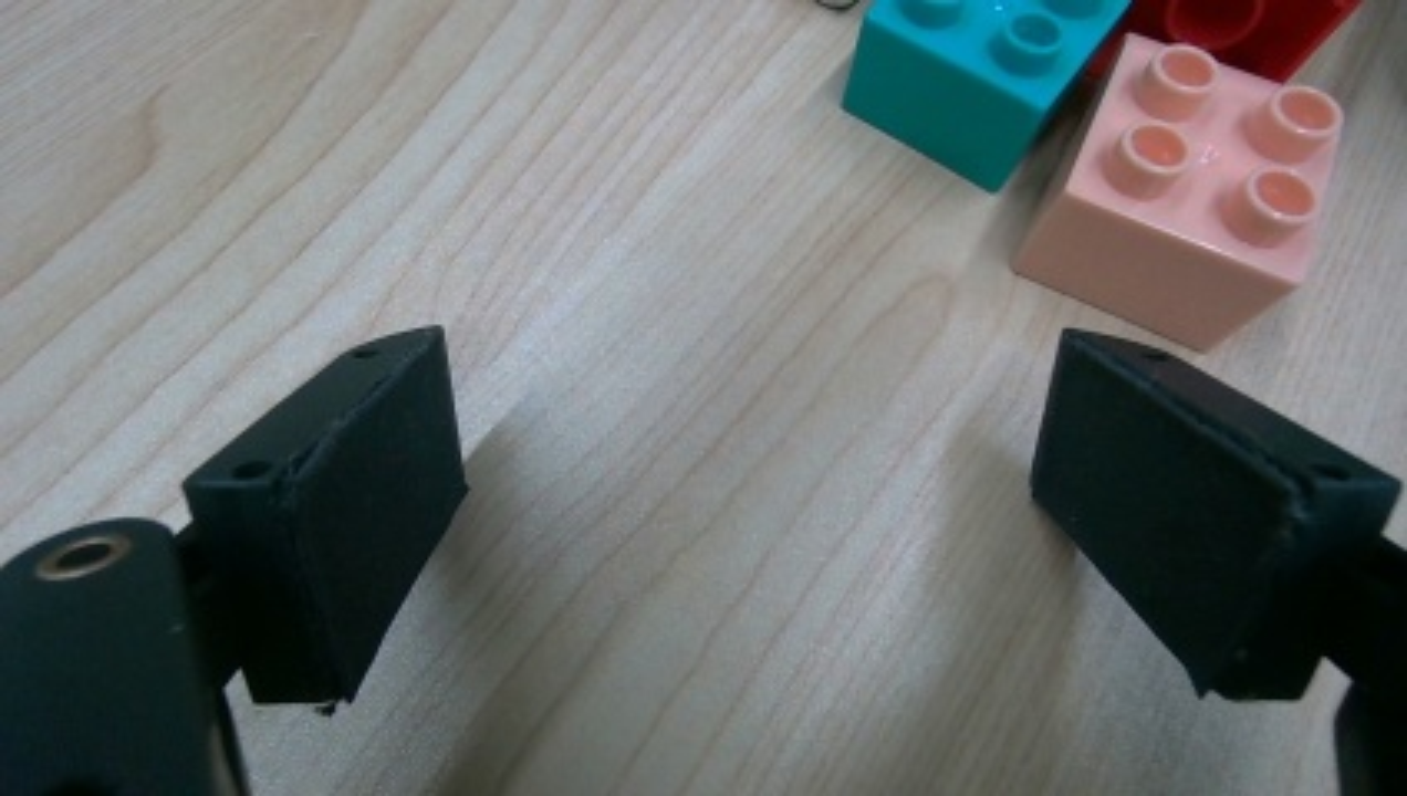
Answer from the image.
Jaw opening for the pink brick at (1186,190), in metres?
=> About 0.033 metres.
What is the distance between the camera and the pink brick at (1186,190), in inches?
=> Close to 3.9 inches.
